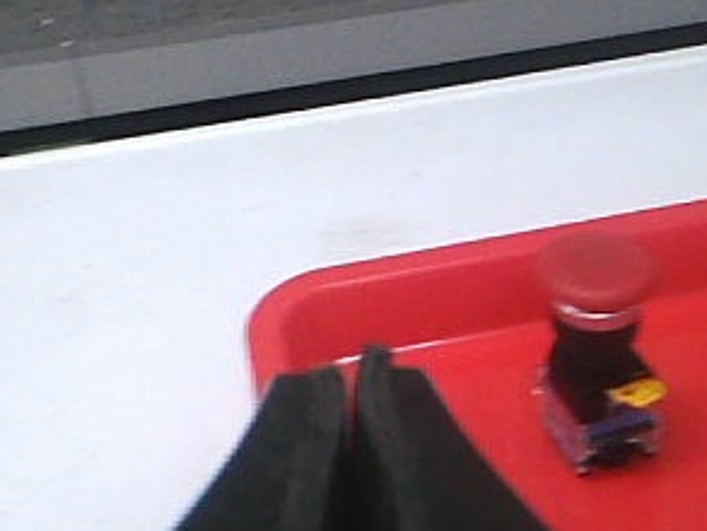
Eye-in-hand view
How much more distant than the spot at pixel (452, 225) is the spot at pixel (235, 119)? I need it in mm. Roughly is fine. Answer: Approx. 118 mm.
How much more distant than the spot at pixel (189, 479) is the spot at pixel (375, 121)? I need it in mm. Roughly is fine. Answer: Approx. 197 mm.
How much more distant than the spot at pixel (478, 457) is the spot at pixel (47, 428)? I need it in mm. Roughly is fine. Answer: Approx. 356 mm.
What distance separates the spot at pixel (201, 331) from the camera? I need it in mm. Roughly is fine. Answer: Approx. 494 mm.
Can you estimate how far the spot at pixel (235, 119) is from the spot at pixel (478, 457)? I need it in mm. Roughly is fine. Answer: Approx. 571 mm.
